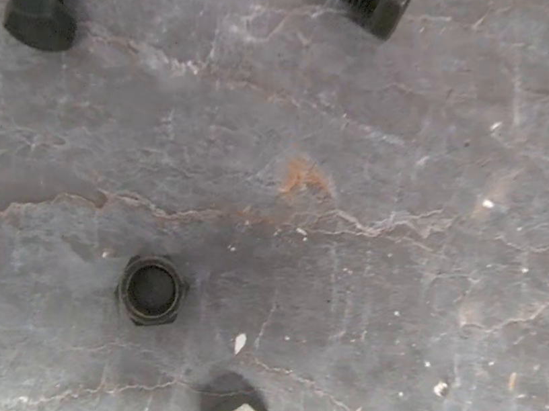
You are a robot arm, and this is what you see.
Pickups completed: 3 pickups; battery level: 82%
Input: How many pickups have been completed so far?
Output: 3 pickups have been completed.
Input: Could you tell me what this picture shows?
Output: A dark hex nut lies on a grey, stone-like surface with pale veins and a rusty orange patch, with a few dark objects partly in view at the edges.
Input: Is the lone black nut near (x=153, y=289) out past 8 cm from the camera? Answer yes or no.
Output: Yes.
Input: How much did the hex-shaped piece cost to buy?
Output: I can't tell its price from the photo.
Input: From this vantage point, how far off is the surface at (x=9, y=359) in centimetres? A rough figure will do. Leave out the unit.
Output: 14
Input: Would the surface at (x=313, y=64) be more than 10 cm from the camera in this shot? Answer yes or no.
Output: Yes.
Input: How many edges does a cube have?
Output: Twelve edges
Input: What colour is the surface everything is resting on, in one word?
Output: Grey
